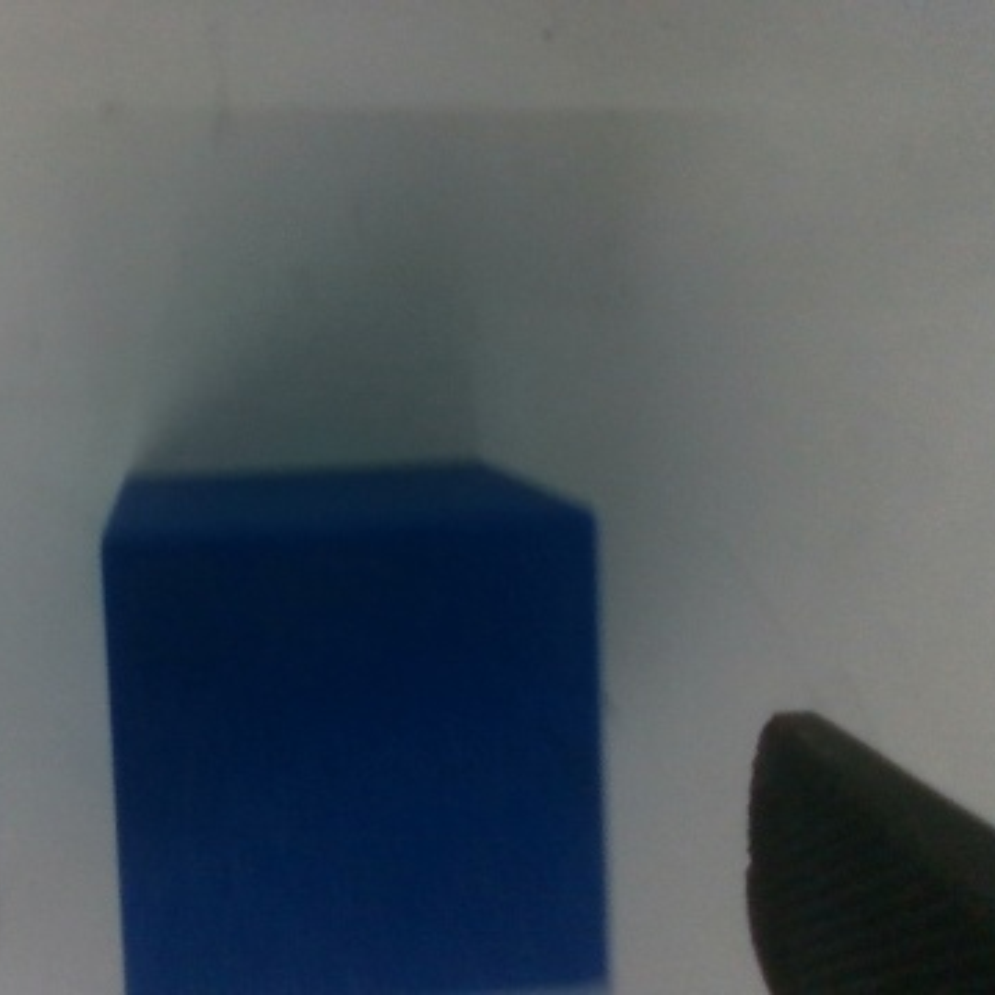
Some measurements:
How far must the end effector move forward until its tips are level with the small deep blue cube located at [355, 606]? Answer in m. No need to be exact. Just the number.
0.02

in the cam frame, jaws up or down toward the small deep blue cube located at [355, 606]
up

